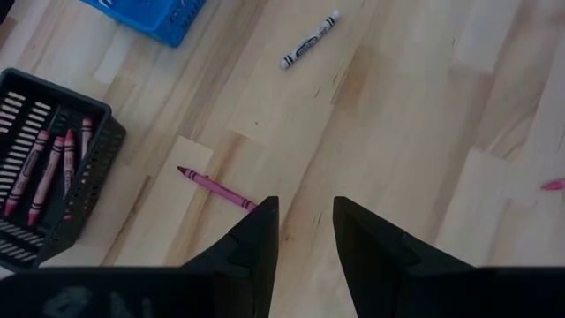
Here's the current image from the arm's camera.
**Question:** the pink crayon at pixel <217, 188> less than 10 inches from the end effector fingertips
Reply YES or NO.
**Answer:** YES

**Question:** Compute the distance along the gripper's forward axis from the finger tips to the black basket at pixel <44, 168>. I need it in inches.
**Answer:** ~7.0 inches

